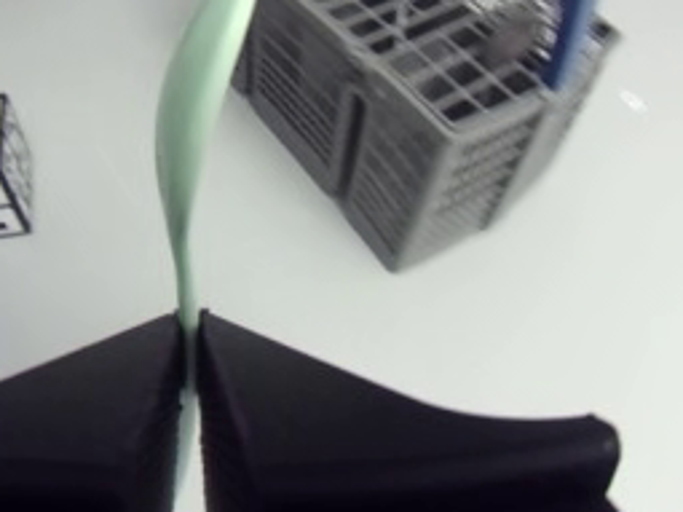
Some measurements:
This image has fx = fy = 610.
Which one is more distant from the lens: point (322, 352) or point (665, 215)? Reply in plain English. Point (665, 215) is further away.
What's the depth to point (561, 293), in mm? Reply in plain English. About 349 mm.
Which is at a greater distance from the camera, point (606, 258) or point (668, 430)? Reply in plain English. My answer is point (606, 258).
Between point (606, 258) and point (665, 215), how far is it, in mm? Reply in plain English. Best guess: 73 mm.
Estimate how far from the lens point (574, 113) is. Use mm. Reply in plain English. 319 mm or so.
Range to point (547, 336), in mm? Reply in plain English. Around 333 mm.
